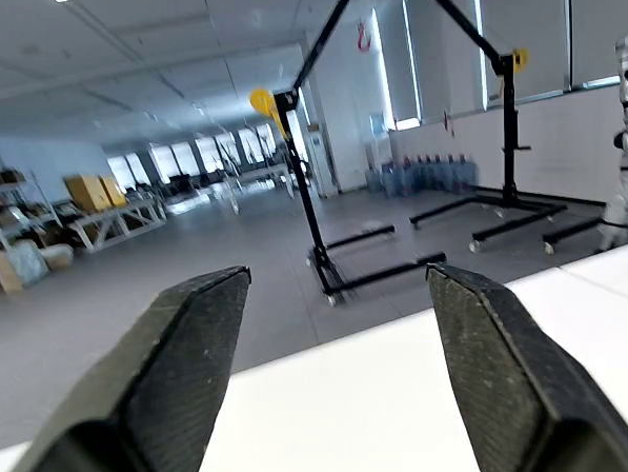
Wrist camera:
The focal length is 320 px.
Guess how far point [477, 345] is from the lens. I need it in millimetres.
67 millimetres.
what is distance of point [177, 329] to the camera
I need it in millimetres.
63 millimetres.
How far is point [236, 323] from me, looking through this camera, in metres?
0.093 metres.
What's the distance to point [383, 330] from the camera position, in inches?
18.3 inches.
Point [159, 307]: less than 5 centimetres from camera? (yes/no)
No.
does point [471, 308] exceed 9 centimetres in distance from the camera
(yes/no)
No.
